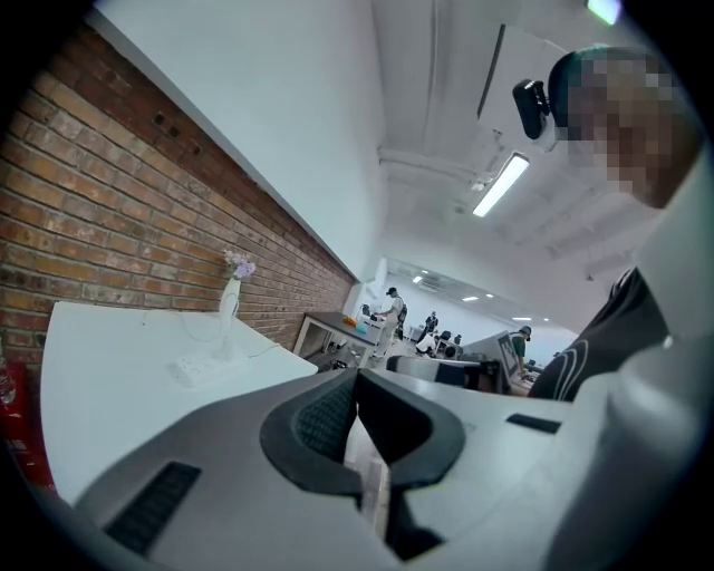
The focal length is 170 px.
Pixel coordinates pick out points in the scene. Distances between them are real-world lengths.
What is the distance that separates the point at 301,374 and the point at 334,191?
124.1cm

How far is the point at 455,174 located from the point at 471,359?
2.207 m

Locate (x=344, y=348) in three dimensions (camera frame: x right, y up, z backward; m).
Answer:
(-0.274, -1.334, -3.469)

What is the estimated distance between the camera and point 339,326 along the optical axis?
5.899 ft

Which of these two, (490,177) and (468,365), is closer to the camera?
(468,365)

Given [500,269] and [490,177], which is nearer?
[490,177]

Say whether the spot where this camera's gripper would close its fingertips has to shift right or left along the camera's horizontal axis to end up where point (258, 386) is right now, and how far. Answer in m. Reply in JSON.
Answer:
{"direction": "left", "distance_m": 0.294}

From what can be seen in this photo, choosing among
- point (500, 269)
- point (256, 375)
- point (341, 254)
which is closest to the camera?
point (256, 375)

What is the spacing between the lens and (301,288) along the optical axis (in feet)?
5.084

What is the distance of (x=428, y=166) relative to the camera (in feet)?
5.464

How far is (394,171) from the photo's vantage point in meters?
2.351

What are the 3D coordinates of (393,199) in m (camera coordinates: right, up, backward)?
(0.734, 1.771, -3.166)

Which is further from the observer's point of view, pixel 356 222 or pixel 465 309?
pixel 465 309

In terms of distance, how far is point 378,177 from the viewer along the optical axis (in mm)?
2105

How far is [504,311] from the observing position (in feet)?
14.693

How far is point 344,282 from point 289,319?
4.546 feet

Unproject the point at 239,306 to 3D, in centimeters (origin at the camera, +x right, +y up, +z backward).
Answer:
(-70.1, -12.0, -88.6)

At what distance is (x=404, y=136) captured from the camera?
1.760 meters

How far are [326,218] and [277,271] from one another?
1.821 feet

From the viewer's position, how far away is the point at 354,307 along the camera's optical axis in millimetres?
3355

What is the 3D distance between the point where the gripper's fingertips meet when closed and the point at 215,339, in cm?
70.1

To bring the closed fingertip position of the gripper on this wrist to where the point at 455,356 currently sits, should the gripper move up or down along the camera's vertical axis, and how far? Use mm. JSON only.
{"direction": "down", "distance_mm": 49}

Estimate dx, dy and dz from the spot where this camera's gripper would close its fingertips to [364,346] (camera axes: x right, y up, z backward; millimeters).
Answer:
(64, -549, -1519)

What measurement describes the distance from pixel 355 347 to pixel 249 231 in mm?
3295

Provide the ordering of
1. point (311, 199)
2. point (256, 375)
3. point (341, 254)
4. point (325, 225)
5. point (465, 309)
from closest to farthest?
point (256, 375) → point (311, 199) → point (325, 225) → point (341, 254) → point (465, 309)

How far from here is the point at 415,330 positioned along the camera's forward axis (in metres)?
5.283

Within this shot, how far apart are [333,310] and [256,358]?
86.70 inches
